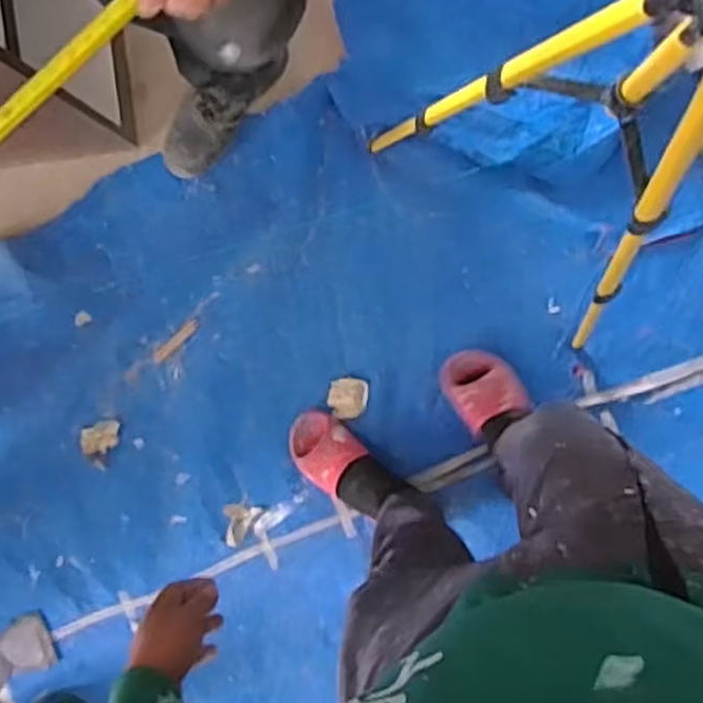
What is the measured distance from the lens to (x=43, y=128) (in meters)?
1.502

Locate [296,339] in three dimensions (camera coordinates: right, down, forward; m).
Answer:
(-0.106, -0.021, 1.528)

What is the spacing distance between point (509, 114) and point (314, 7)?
38.8 cm

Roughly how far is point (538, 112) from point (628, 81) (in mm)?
577

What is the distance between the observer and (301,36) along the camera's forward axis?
1.461 meters

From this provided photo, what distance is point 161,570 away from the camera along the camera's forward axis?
1.565 meters

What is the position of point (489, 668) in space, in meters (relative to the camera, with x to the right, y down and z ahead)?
(0.064, 0.147, 0.370)

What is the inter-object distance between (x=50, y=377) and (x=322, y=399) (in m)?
0.538

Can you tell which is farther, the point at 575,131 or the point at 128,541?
the point at 128,541

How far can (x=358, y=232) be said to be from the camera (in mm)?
1514

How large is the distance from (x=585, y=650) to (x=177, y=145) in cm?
130.1

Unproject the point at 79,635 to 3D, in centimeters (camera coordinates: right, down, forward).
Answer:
(-55.7, 58.4, 159.4)

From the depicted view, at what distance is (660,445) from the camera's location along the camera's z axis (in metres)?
1.488

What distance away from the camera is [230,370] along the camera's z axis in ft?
5.027

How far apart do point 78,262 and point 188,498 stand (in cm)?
50.6

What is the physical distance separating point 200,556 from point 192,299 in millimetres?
505

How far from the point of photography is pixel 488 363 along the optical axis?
1.471m

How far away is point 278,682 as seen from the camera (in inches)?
61.07

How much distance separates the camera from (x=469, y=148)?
1.461 metres
